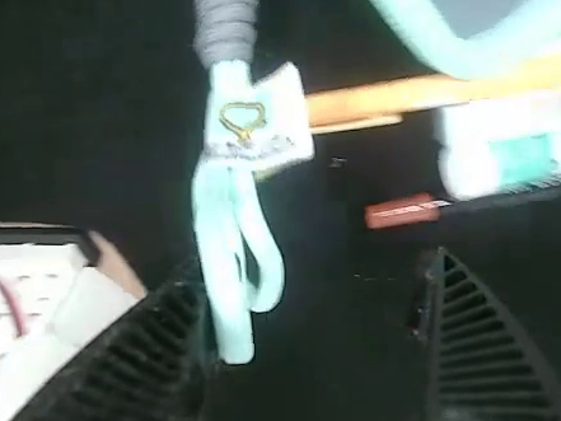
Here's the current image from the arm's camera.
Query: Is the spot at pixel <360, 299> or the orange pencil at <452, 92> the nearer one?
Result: the orange pencil at <452, 92>
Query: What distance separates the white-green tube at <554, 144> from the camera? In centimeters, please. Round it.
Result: 20 centimeters
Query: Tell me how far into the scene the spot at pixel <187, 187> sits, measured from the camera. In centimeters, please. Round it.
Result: 21 centimeters
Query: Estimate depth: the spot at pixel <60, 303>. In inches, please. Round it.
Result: 8 inches
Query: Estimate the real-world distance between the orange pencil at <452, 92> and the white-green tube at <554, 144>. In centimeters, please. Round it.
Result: 4 centimeters
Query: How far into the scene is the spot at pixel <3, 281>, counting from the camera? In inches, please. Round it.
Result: 8 inches
